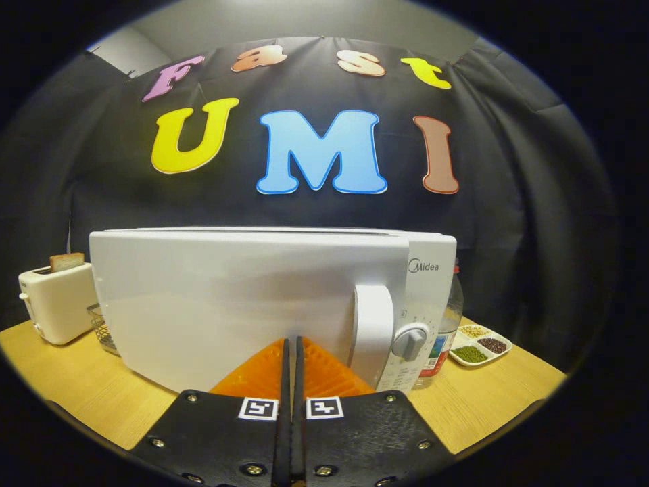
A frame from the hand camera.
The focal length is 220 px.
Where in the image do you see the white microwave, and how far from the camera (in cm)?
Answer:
x=236, y=304, 13.1 cm
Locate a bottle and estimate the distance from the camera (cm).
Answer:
x=445, y=331, 21.5 cm
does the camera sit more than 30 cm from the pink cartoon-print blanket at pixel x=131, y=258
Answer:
I don't see any pink cartoon-print blanket in this image.
